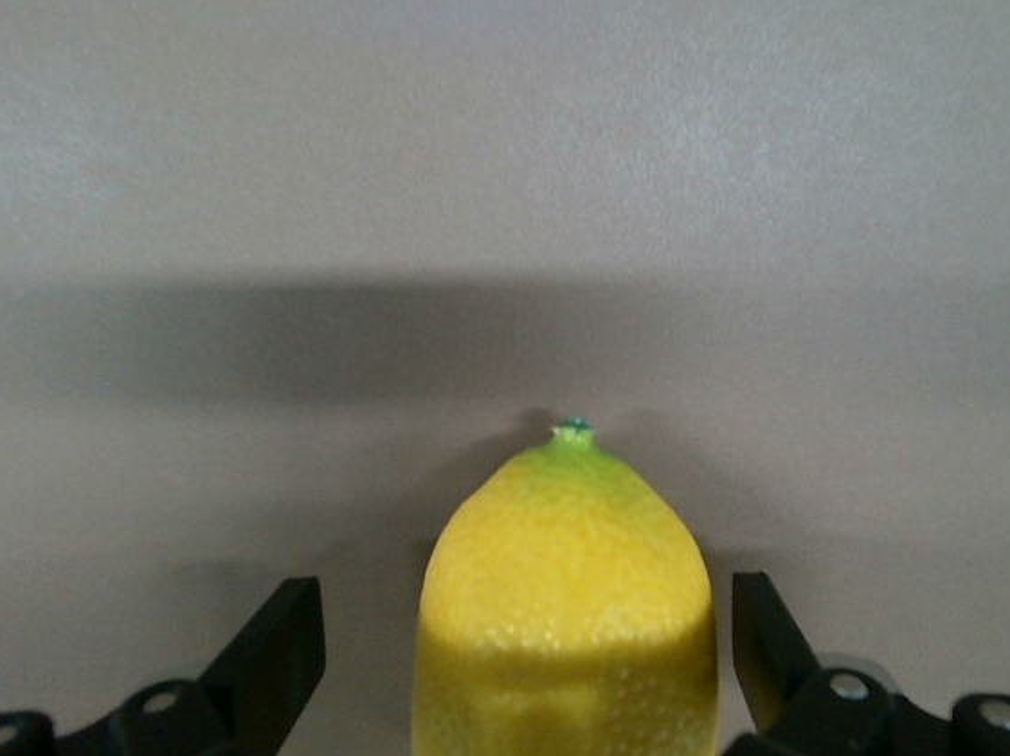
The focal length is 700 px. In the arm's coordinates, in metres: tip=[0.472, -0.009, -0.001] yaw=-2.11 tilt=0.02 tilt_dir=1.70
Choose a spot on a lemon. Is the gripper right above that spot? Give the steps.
Lemon: at (564, 645)
Where the gripper would land: (529, 585)
Gap right in the image ≈ 0.010 m
Gap up in the image ≈ 0.013 m, ignoring height (the point only appears below the landing spot because of the viewpoint)
Image right, in the arm's axes = (cos(yaw), sin(yaw)) = (cos(-2.11), sin(-2.11)) = (-0.513, -0.858)
Image up, in the arm's axes = (-sin(yaw), cos(yaw)) = (0.858, -0.513)
Move = gap right × image right + gap up × image up = 0.010 × (-0.513, -0.858) + 0.013 × (0.858, -0.513) = (0.006, -0.015) m
Target = tip + move = (0.472, -0.009) + (0.006, -0.015) = (0.478, -0.024) m
Distance to move = √(0.006² + (-0.015)²) = 0.016 m
Lined up (within 0.02 m)? 0.016 < 0.02, so yes
